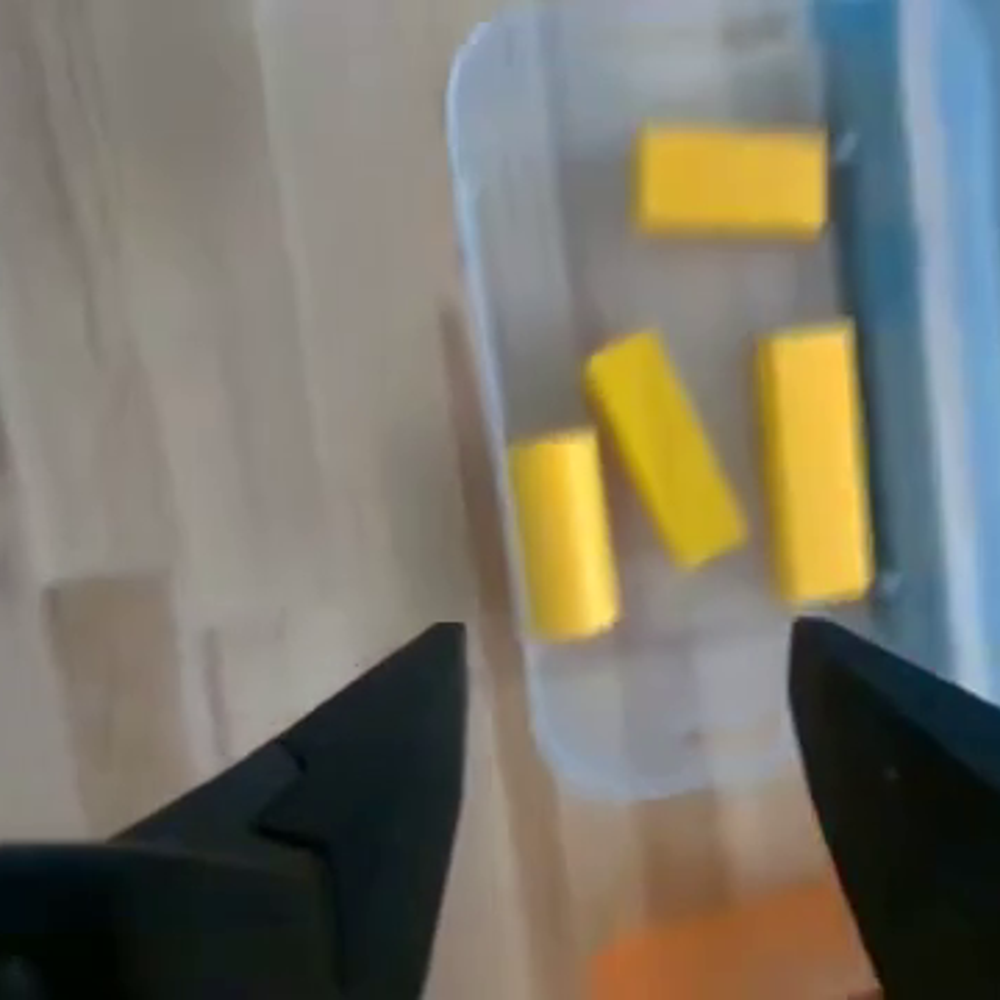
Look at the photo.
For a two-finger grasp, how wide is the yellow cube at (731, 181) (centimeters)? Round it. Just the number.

3

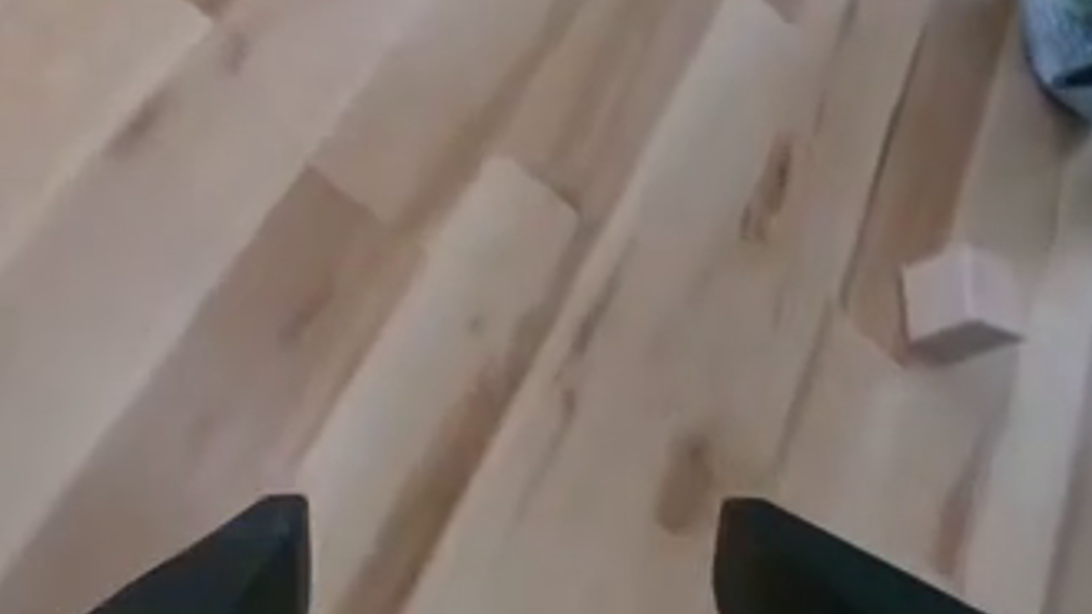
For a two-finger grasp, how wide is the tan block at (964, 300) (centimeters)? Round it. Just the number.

4

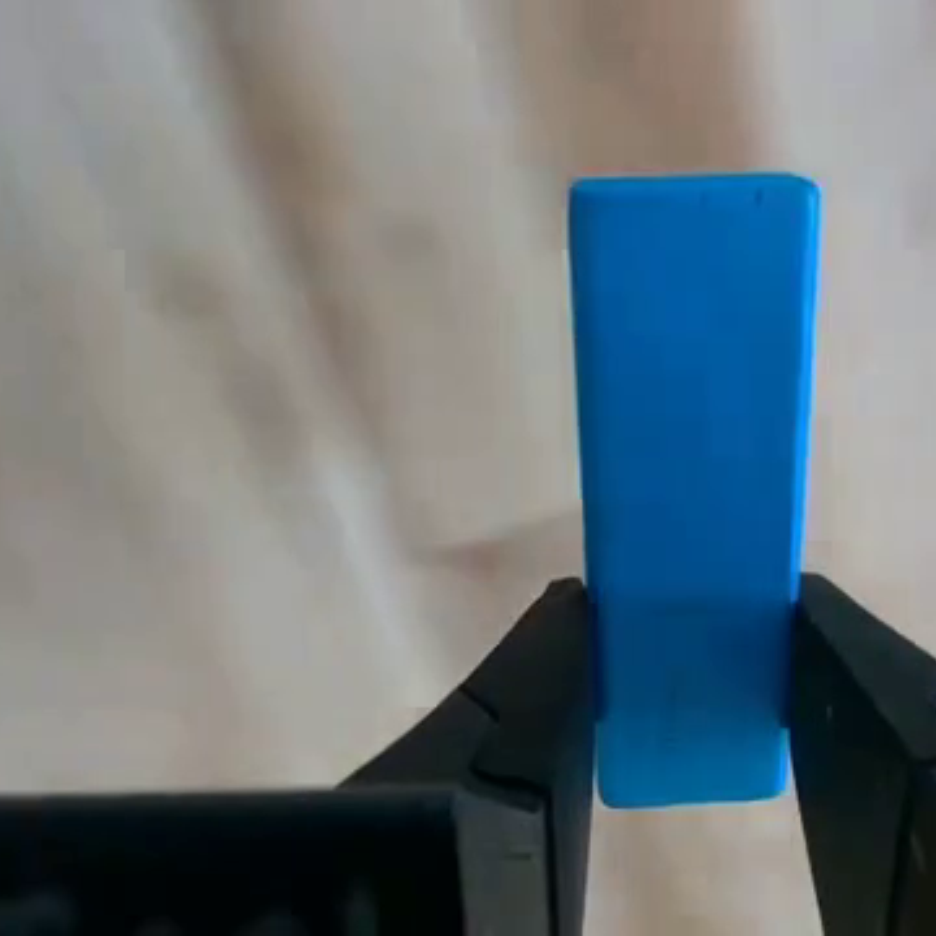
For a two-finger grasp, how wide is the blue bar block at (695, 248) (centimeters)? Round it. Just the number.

2

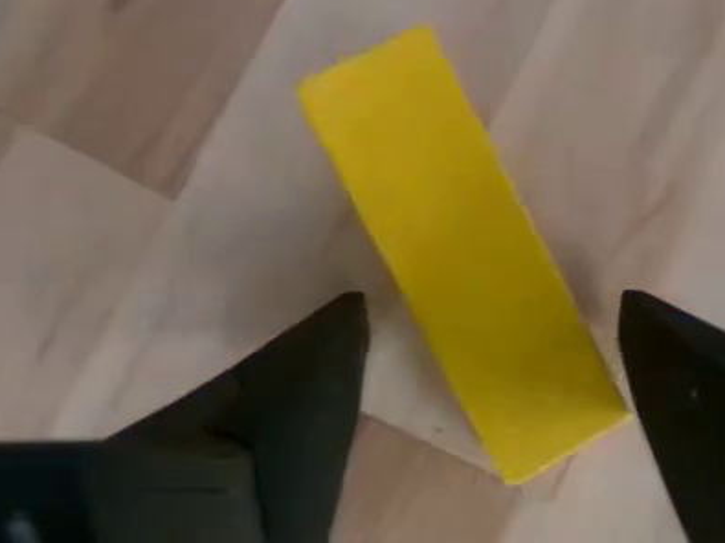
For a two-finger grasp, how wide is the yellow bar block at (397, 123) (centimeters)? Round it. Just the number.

2

